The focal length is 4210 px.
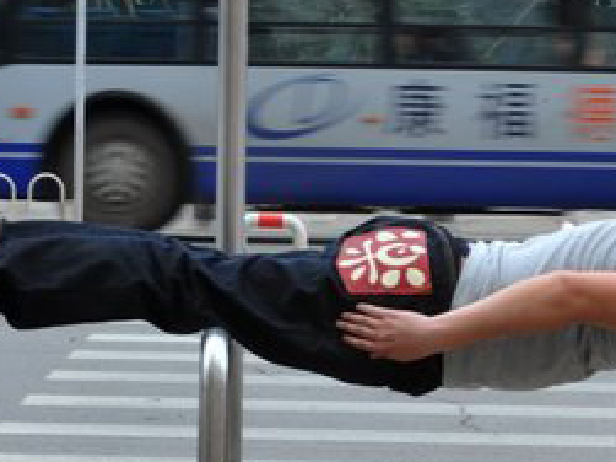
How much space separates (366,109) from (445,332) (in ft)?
94.2

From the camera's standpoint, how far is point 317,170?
3668 centimetres

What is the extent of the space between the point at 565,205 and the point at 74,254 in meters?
28.2

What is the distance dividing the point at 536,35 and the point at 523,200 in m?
1.43

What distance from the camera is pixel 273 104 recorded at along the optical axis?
36.8 metres

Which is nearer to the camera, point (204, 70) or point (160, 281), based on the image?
point (160, 281)

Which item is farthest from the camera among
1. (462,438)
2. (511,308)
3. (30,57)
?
(30,57)

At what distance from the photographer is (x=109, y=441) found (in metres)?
19.1

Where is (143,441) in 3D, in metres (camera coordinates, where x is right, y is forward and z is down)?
(-0.75, 19.13, 0.95)

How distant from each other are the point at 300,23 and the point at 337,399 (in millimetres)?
15196

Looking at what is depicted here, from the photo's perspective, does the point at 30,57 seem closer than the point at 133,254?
No

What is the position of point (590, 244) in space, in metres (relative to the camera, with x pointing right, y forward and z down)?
(0.56, 8.41, 0.03)

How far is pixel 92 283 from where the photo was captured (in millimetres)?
8288

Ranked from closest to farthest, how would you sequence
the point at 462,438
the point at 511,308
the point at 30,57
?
the point at 511,308
the point at 462,438
the point at 30,57

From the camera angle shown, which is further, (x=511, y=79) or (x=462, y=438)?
(x=511, y=79)

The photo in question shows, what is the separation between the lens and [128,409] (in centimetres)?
2081

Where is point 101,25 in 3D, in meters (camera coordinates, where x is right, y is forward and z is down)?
(-1.79, 36.72, -1.78)

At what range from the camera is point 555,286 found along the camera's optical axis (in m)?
7.92

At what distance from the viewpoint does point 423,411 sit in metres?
21.1

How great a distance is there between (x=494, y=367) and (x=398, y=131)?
28.3 m

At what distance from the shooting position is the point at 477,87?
36.5 metres

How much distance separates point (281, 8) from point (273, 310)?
28.4 meters

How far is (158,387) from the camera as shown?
22.3m
